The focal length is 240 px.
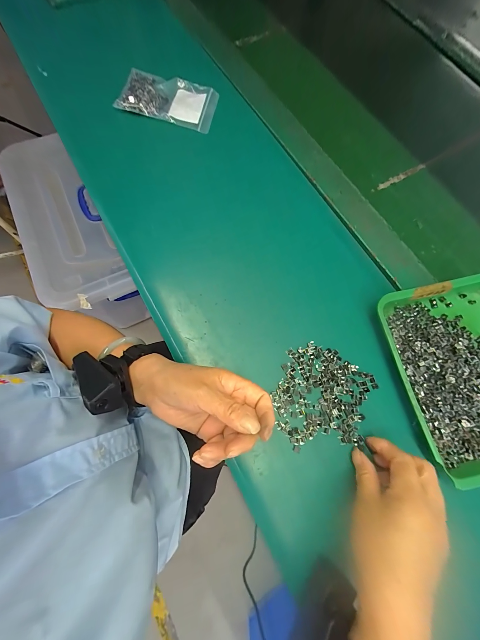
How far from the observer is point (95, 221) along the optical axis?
75.0 cm

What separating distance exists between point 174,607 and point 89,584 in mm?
982

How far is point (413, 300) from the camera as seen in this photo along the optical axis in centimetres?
31.2

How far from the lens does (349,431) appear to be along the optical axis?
273mm

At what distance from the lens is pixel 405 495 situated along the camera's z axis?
7.95 inches

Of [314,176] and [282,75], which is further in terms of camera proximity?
[282,75]

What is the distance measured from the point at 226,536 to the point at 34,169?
140.1 centimetres

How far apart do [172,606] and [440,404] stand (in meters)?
1.087

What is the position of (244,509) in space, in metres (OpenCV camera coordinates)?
(0.016, 0.682, 0.875)

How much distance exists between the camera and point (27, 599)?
144mm

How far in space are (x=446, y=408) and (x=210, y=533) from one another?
94.2cm

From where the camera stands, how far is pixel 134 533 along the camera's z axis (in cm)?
21.6

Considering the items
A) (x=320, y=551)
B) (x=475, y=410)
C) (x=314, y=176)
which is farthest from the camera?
(x=314, y=176)

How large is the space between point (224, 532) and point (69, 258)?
3.398 ft

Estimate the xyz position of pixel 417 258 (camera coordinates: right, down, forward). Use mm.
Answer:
(262, -91, 360)

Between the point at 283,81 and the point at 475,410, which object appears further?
the point at 283,81

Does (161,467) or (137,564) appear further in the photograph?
(161,467)

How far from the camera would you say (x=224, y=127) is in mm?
395

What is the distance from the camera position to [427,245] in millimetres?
366

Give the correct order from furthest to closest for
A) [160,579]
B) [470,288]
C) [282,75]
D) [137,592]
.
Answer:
1. [160,579]
2. [282,75]
3. [470,288]
4. [137,592]

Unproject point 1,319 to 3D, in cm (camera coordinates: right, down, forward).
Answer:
(-21.7, 0.0, 22.1)

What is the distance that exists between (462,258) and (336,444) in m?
0.333

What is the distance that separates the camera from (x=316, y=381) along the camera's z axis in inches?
11.32
